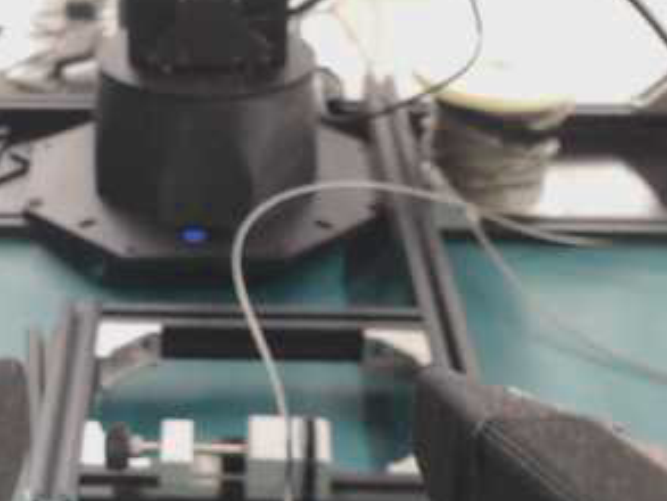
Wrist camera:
Operator: Say which is nearer to the lens: the point at (130, 269) or the point at (78, 322).
Robot: The point at (78, 322).
Operator: Say which is nearer to the lens: the point at (529, 483) or the point at (326, 397).
Robot: The point at (529, 483).
Operator: How far does the point at (301, 99) lie from the point of view of this shot, in mm? Write numbers in words.
Robot: Seven hundred eighty-five millimetres.
Operator: distance from camera to the point at (577, 247), in mm? Write numbers in words.
Robot: Eight hundred thirty-five millimetres.
Operator: Taking depth into account, what's the distance between the point at (529, 483) and the point at (130, 269), in mm? Write numbers in words.
Robot: Six hundred forty-three millimetres.
